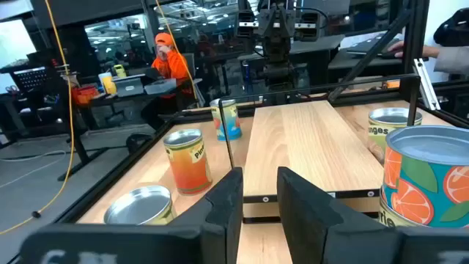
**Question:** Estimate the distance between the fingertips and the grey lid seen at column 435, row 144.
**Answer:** Roughly 0.159 m

